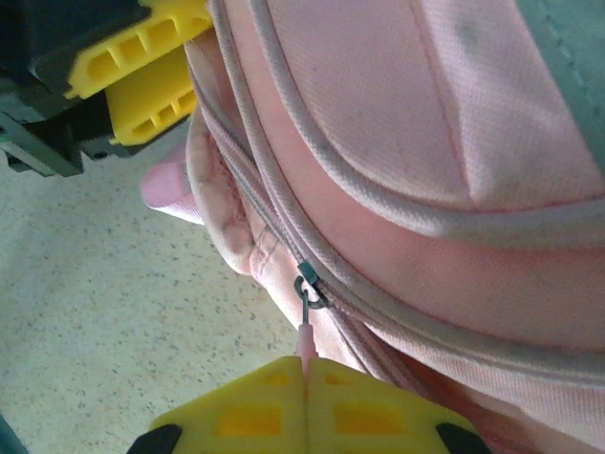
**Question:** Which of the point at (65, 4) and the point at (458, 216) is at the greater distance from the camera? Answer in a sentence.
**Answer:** It would be the point at (65, 4).

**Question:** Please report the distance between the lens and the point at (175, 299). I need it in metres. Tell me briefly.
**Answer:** 0.243m or so.

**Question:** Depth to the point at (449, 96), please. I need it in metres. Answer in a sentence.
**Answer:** The point at (449, 96) sits about 0.092m away.

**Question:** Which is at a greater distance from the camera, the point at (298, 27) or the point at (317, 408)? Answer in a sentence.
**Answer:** The point at (298, 27) is the farther one.

